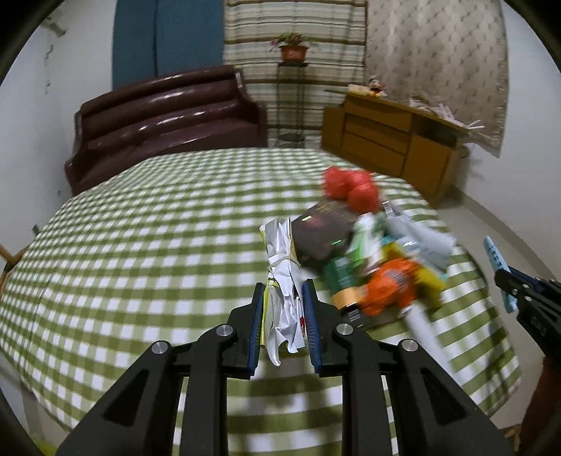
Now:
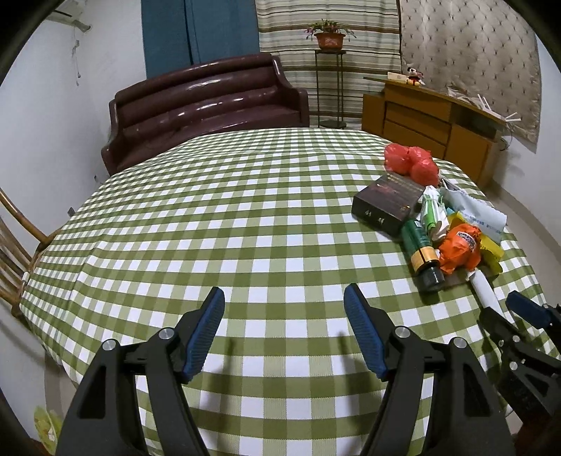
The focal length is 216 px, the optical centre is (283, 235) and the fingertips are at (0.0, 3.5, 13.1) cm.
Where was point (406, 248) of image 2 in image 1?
[331, 286]
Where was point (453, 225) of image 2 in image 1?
[386, 258]
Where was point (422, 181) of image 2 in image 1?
[361, 207]
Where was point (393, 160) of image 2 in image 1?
[331, 185]
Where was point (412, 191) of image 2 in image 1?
[343, 222]
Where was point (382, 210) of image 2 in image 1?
[306, 246]
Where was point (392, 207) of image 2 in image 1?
[319, 242]
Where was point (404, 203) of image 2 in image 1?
[334, 235]
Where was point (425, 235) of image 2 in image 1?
[350, 273]
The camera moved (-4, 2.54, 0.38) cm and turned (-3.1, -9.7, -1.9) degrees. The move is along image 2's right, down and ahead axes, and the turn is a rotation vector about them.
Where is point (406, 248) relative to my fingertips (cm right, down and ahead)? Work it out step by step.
In image 1: (331, 286)
Lens distortion: too large to triangulate
Depth ~ 17.0 cm
Right of the camera ~ 10.9 cm
Down from the camera ~ 1.1 cm
From the fingertips = (right, down, depth) - fingertips = (10.9, 1.1, 17.0) - (0.0, 3.5, 13.1) = (10.9, -2.4, 3.9) cm
Would closing now pinch that exact spot? no
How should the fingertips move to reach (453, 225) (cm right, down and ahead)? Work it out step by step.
In image 1: (386, 258)
Lens distortion: too large to triangulate
Depth ~ 16.8 cm
Right of the camera ~ 17.2 cm
Down from the camera ~ -1.1 cm
From the fingertips = (right, down, depth) - fingertips = (17.2, -1.1, 16.8) - (0.0, 3.5, 13.1) = (17.2, -4.6, 3.7) cm
Would closing now pinch that exact spot? no
